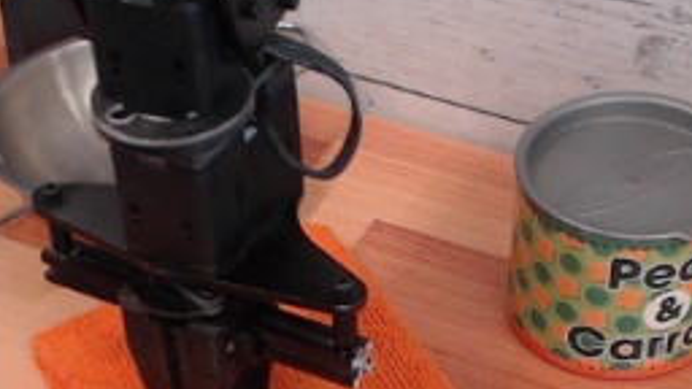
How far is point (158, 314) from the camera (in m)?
0.441
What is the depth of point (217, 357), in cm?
43.3
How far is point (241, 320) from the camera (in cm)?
43.0
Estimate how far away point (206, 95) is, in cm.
38.6
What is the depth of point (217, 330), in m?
0.429
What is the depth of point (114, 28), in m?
0.380
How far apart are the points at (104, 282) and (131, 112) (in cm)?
7.2
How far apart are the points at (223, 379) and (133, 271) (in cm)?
3.8
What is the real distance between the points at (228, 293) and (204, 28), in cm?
8.1
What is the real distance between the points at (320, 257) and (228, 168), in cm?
3.5
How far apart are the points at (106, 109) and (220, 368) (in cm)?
7.7
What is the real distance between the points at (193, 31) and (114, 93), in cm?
3.0
